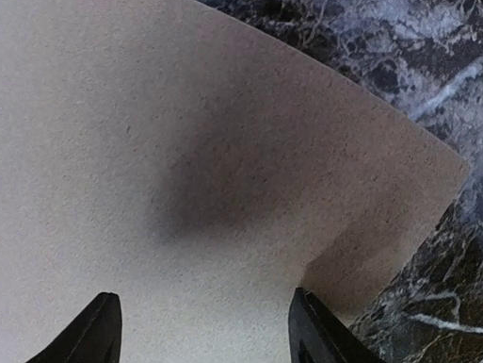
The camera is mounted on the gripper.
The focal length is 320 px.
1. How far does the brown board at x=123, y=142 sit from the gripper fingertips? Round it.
About 7 cm.
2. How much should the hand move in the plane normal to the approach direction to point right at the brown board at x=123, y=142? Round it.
3 cm to the left, 4 cm up.
